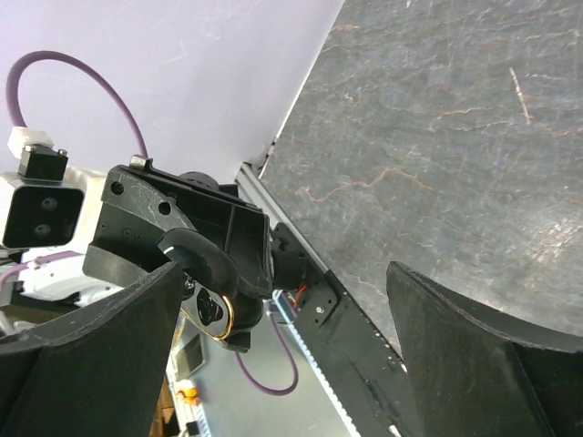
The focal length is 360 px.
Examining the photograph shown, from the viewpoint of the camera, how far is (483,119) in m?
0.393

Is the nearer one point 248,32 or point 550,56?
point 550,56

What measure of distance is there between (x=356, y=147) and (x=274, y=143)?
9.64 inches

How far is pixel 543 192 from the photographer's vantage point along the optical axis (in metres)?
0.338

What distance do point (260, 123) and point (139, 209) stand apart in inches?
23.16

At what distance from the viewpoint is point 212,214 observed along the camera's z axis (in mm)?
224

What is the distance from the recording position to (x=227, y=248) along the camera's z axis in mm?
193

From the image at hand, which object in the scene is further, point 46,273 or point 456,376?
point 46,273

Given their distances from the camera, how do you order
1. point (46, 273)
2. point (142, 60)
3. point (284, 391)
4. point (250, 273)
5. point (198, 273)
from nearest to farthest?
1. point (198, 273)
2. point (250, 273)
3. point (46, 273)
4. point (284, 391)
5. point (142, 60)

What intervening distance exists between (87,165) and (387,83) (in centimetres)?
53.5

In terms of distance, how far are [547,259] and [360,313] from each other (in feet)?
0.757

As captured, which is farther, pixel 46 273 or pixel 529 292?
pixel 46 273

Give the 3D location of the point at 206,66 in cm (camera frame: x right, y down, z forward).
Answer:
(-15.2, -27.7, 64.5)

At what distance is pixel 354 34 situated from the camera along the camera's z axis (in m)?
0.579

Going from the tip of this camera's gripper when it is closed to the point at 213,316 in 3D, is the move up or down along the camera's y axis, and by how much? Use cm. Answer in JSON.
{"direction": "down", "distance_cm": 2.6}

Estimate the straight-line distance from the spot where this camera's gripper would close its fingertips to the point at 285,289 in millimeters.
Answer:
422

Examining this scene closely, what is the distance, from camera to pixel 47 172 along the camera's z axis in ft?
0.710

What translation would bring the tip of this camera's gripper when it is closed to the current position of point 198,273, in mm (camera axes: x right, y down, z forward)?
(-38, 3, 7)

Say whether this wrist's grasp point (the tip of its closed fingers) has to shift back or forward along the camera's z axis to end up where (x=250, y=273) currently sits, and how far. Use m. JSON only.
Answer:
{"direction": "forward", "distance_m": 0.028}

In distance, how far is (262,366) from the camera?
0.631 metres

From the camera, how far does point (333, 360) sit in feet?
1.651

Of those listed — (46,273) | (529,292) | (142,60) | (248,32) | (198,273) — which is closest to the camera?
(198,273)

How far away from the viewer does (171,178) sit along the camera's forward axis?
0.230 meters

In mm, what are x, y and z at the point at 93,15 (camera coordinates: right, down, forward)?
(-295, -305, 529)

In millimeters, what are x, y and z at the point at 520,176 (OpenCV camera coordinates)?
(232, -43, 355)

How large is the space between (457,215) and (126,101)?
559 mm

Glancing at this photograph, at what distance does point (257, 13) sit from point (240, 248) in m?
0.582
